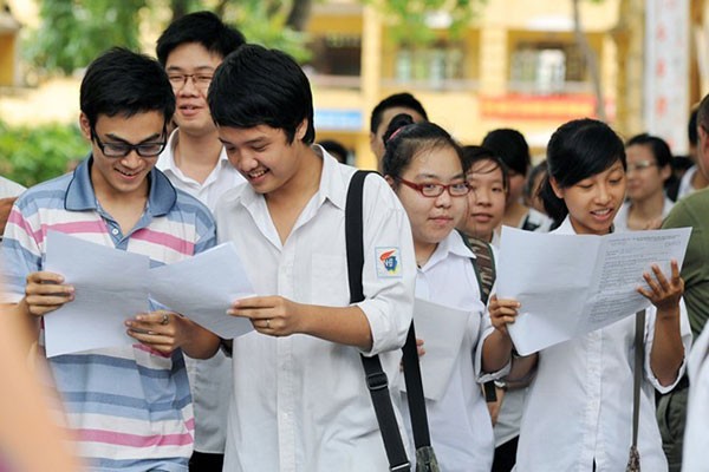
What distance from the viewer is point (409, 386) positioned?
6378 millimetres

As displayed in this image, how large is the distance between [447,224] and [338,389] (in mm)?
1394

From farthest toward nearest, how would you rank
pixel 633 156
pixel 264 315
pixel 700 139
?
1. pixel 633 156
2. pixel 700 139
3. pixel 264 315

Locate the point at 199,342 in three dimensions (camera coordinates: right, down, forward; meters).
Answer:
(-0.41, 0.28, 5.97)

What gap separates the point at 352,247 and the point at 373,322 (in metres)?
0.28

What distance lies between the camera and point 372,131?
9788 mm

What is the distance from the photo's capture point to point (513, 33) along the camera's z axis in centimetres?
5651

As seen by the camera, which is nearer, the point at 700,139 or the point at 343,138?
the point at 700,139

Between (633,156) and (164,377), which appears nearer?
(164,377)

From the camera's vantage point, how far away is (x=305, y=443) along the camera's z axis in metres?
5.90

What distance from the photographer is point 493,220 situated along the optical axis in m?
8.95

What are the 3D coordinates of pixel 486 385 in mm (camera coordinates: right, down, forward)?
(435, 494, 7464)

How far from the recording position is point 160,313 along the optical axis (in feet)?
19.1

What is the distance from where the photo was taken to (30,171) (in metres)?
28.9

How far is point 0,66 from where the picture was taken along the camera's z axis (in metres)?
23.2

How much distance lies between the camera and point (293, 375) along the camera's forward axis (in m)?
5.95

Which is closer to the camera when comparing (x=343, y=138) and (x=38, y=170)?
(x=38, y=170)

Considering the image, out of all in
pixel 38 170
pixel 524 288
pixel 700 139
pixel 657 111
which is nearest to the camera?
pixel 524 288

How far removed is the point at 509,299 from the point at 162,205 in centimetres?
105

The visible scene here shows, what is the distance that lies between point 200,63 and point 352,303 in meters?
2.18

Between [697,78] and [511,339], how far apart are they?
2100cm

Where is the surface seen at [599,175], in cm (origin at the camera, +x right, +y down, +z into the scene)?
(75, -19, 692)

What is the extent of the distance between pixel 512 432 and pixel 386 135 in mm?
1301
